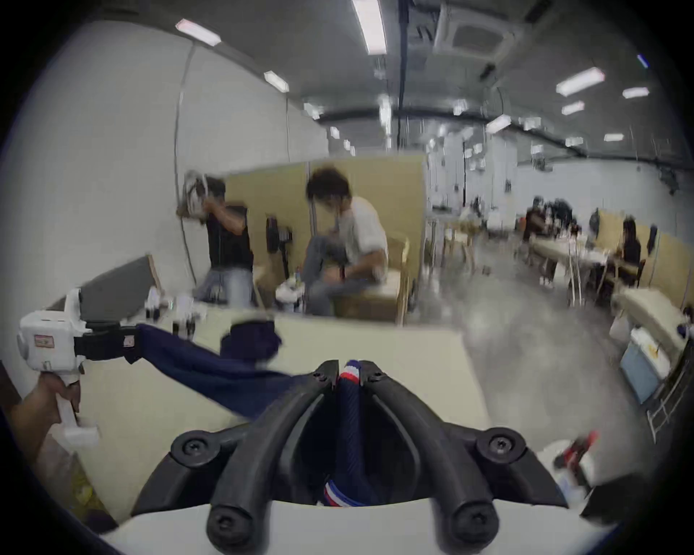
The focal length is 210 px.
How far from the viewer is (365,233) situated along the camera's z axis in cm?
111.9

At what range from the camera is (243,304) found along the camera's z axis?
130.6 centimetres

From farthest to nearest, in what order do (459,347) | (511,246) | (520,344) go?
(511,246)
(520,344)
(459,347)

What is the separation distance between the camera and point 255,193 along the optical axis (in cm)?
172.3

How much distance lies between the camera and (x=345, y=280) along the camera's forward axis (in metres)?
1.206

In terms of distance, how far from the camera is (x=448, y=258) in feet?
9.712

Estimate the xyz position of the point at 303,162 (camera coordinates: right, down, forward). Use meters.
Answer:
(-0.380, -1.014, 1.604)

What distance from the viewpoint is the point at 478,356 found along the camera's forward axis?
1135 millimetres

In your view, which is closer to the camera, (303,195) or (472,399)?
(472,399)

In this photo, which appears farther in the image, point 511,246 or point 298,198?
point 511,246

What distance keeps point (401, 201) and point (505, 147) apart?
21.387 feet

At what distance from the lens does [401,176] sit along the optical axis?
1.492 m

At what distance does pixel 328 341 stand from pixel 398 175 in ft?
4.529

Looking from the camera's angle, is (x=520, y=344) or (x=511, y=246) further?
(x=511, y=246)

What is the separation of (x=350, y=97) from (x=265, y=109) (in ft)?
11.261

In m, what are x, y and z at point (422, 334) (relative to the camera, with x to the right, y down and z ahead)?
(0.295, 0.222, 0.759)

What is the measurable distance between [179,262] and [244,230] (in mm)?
791

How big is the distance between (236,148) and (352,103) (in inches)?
173.93

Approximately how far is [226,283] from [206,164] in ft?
4.793

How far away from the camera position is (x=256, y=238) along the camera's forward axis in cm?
185.6

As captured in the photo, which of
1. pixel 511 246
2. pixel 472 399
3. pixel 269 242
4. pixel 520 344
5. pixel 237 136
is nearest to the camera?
pixel 472 399

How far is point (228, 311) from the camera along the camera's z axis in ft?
3.249

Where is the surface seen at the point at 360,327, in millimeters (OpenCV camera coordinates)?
(57, 205, 834)
